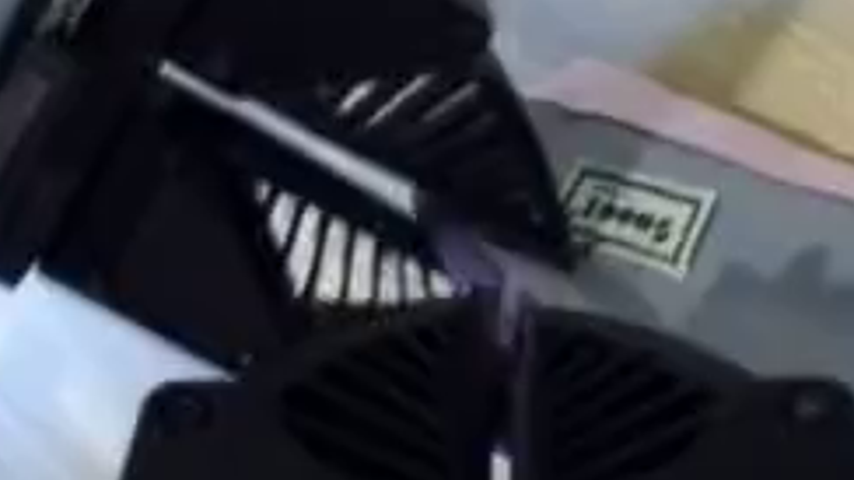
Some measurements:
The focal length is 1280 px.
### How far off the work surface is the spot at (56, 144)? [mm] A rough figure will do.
The spot at (56, 144) is 163 millimetres above the work surface.

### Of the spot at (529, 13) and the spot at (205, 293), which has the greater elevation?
Of the spot at (529, 13) and the spot at (205, 293), the spot at (205, 293) is higher.

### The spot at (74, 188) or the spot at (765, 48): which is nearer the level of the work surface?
Of the spot at (74, 188) and the spot at (765, 48), the spot at (765, 48) is lower.

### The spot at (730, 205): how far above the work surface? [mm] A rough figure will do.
Measured up from the work surface, the spot at (730, 205) is at 53 millimetres.

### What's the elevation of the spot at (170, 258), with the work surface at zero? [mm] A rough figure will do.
Relative to the work surface, the height of the spot at (170, 258) is 142 millimetres.

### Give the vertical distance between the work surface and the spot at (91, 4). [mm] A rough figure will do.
Measured up from the work surface, the spot at (91, 4) is at 165 millimetres.

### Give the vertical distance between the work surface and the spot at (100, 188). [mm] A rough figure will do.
The spot at (100, 188) is 153 millimetres above the work surface.

